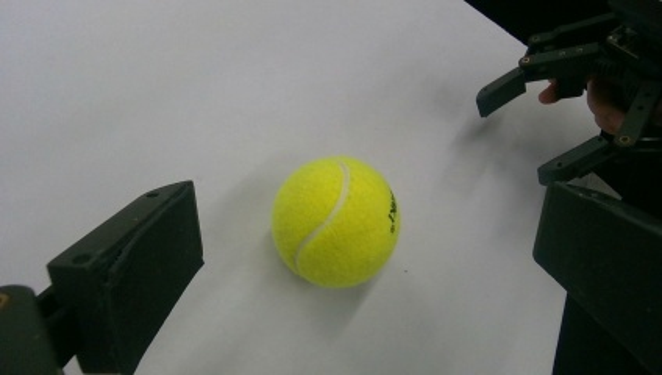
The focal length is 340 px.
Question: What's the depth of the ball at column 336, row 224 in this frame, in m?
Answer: Approx. 0.147 meters.

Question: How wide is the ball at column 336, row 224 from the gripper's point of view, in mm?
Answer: Approx. 60 millimeters.

